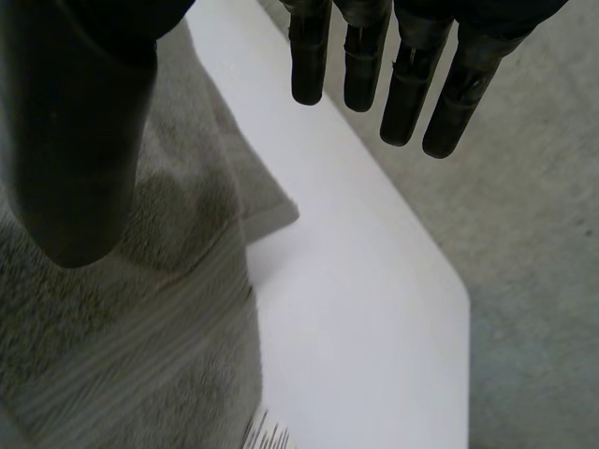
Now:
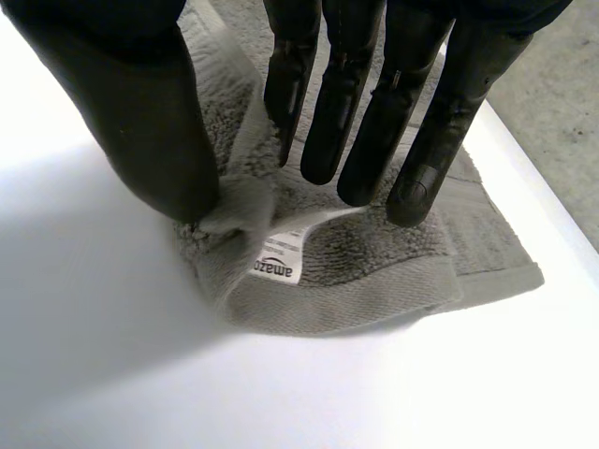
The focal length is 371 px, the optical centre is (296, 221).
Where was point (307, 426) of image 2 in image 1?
out of view
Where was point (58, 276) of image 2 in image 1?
out of view
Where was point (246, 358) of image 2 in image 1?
out of view
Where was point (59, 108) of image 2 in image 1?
out of view
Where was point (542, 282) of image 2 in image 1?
[298, 216]
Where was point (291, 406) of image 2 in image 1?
out of view
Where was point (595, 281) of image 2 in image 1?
[372, 204]
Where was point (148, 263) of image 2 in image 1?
out of view
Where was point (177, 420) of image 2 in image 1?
out of view
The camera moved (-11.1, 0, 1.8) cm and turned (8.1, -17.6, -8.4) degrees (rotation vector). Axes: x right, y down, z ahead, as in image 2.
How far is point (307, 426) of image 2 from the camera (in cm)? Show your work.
Match in image 1: out of view, so can't triangulate
Depth by eye ≈ 17.1 cm
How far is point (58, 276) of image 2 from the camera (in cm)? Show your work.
Match in image 1: out of view, so can't triangulate
Depth by eye ≈ 15.4 cm
